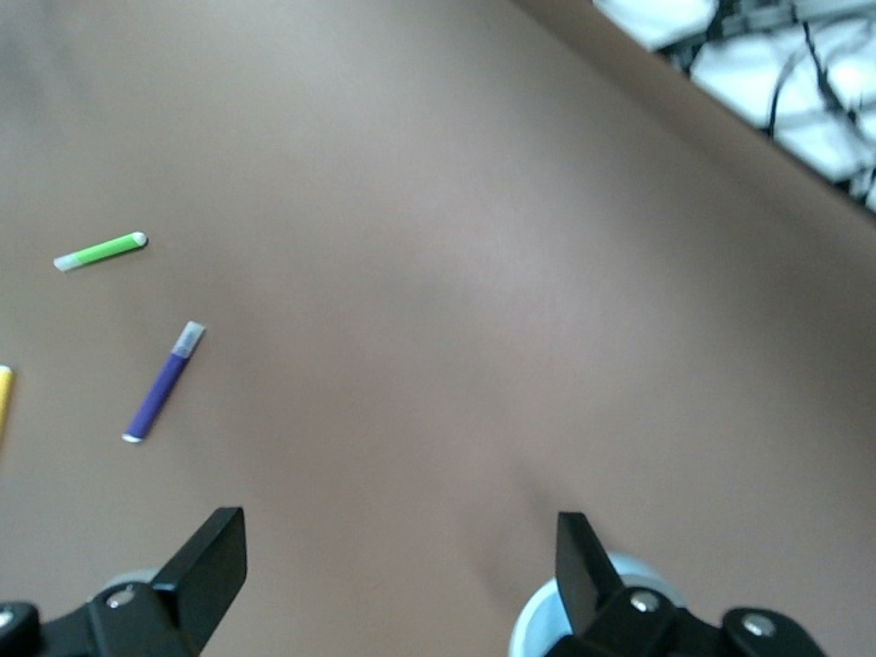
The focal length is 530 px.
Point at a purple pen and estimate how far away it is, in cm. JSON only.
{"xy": [162, 385], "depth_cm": 51.7}
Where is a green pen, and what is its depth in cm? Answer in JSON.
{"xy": [100, 252], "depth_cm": 60.4}
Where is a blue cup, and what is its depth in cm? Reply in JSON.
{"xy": [537, 627], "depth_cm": 27.5}
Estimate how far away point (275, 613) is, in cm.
42.8
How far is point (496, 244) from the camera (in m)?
0.442
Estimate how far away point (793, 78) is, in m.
0.396
